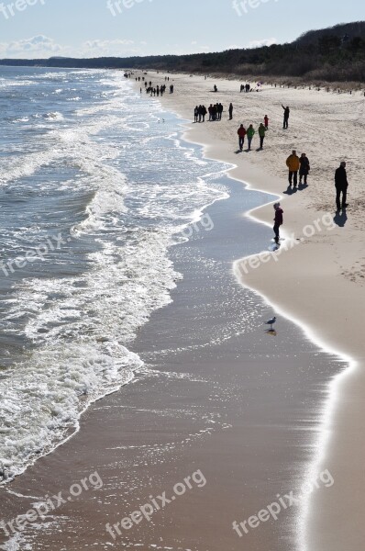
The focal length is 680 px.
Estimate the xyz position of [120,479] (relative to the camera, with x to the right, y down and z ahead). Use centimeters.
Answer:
(-61, 202, 673)

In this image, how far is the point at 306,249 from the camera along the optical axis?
48.5 feet

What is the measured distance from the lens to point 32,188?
2378 centimetres

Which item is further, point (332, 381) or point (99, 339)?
point (99, 339)

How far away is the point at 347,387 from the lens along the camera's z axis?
27.6 ft

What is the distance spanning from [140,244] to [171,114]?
4448 centimetres

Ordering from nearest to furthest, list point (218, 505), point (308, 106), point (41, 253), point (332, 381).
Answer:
point (218, 505) < point (332, 381) < point (41, 253) < point (308, 106)

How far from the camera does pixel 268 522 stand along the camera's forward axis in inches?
235

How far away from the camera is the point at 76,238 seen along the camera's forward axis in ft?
54.5

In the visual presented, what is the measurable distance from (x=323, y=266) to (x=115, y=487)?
7.98 m

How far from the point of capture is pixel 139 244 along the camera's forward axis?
52.5 ft

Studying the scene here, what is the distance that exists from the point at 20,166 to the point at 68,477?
23766mm

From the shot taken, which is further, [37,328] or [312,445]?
[37,328]

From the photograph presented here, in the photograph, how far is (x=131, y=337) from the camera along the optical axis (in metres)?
10.4

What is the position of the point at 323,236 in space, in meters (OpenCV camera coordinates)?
(3.25, -0.90, 15.71)

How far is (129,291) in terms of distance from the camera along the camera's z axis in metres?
12.5

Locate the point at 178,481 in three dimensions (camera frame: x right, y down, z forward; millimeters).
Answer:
(-40, 2017, 6668)

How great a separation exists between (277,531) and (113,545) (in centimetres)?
141

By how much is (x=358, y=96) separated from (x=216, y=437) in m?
57.0

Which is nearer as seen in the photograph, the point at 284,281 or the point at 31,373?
the point at 31,373

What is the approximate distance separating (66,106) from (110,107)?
17.3 ft

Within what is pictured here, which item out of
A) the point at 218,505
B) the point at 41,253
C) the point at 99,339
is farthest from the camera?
the point at 41,253

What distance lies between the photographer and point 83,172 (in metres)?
27.6
